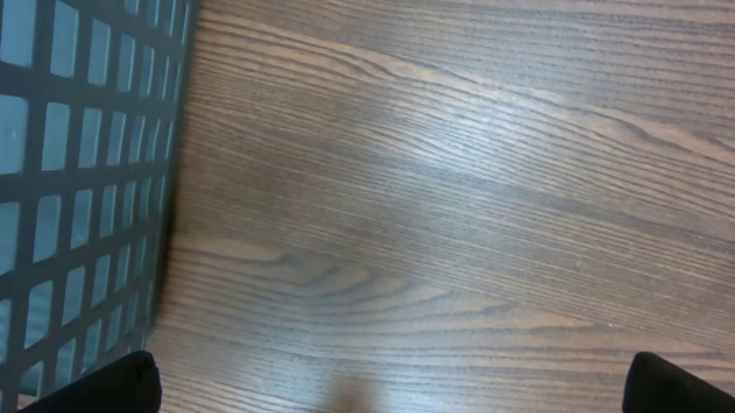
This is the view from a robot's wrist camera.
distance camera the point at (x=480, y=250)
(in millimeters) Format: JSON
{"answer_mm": 343}

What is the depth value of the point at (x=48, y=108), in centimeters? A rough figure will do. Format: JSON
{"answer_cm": 17}

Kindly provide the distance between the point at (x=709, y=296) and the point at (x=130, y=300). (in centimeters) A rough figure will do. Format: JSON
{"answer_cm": 43}

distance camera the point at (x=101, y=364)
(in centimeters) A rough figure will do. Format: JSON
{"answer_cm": 25}

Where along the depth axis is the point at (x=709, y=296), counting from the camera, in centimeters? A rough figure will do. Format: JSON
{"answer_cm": 34}

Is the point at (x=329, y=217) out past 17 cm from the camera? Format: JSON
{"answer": true}

